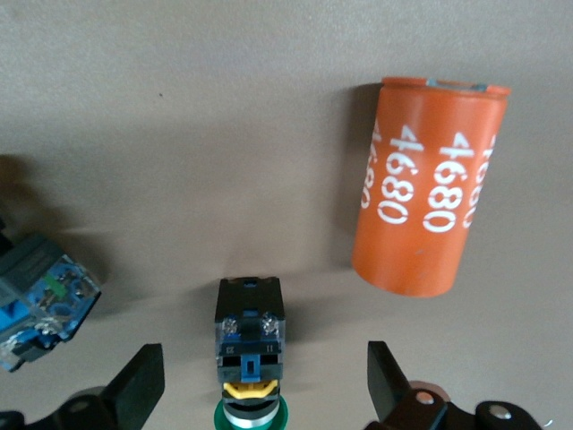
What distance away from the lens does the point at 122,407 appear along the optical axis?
0.114 meters

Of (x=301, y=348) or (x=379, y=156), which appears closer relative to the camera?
(x=379, y=156)

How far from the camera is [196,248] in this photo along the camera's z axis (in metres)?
0.162

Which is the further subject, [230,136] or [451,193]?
[230,136]

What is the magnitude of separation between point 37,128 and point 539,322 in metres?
0.280

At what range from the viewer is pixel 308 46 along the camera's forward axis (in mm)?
136

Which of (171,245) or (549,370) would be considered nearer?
(171,245)

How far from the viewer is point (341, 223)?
0.549 feet

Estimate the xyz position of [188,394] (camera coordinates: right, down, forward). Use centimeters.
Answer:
(-5.7, 9.9, 19.4)

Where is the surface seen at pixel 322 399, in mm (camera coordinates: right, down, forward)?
(20, 109, 210)

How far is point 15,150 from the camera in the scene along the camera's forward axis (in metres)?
0.136

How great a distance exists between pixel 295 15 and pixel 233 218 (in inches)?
3.40

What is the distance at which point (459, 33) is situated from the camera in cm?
14.2

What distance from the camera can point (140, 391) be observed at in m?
0.128

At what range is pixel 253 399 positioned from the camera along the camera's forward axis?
0.523ft

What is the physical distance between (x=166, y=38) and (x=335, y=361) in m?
0.181

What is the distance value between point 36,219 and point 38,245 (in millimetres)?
12
